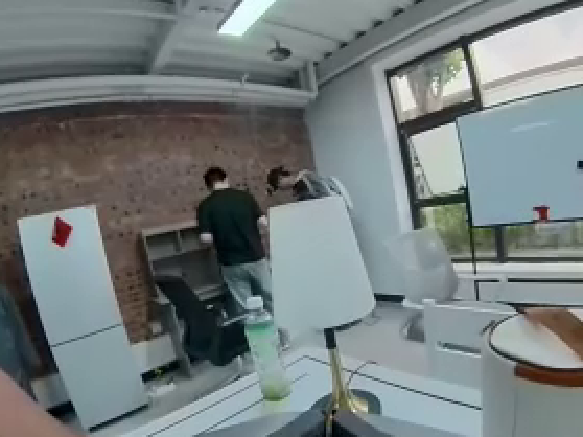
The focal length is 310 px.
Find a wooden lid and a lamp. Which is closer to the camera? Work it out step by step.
Wooden lid: at (558, 364), depth ≈ 20.8 cm
Lamp: at (318, 268), depth ≈ 43.8 cm
Comparison: 20.8 < 43.8
Closer to the camera: wooden lid
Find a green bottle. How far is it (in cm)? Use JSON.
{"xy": [268, 350], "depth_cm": 61.1}
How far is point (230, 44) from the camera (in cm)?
256.0
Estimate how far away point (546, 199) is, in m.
1.932
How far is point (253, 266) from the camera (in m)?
2.500
